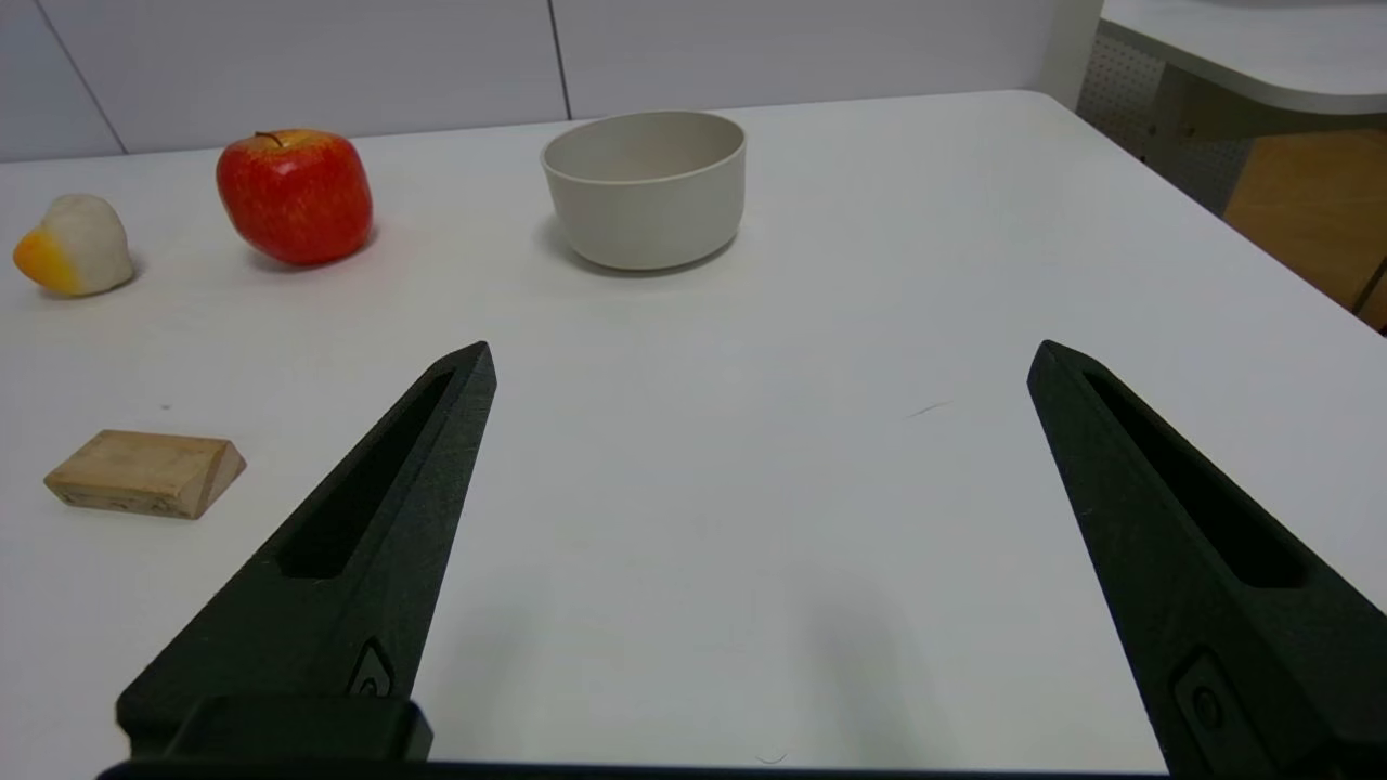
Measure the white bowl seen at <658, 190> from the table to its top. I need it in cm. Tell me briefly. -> Its top is 5.7cm up.
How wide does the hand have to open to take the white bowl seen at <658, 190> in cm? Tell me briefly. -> It's about 10.1cm across.
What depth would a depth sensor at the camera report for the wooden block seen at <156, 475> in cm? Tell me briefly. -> Looks like 26.1cm.
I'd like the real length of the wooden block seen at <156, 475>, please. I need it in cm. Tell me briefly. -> I'd put the wooden block seen at <156, 475> at 6.5cm.
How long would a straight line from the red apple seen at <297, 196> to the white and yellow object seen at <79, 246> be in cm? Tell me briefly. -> Close to 13.1cm.
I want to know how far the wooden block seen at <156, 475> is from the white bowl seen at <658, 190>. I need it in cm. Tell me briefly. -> roughly 23.9cm
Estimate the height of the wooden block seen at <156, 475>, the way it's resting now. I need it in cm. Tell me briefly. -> I'd say 1.6cm.
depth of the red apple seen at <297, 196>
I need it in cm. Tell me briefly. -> That's 39.0cm.
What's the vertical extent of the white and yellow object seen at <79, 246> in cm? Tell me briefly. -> It stands 4.6cm high.
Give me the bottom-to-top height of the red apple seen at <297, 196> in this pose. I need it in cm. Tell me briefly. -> It stands 6.8cm high.
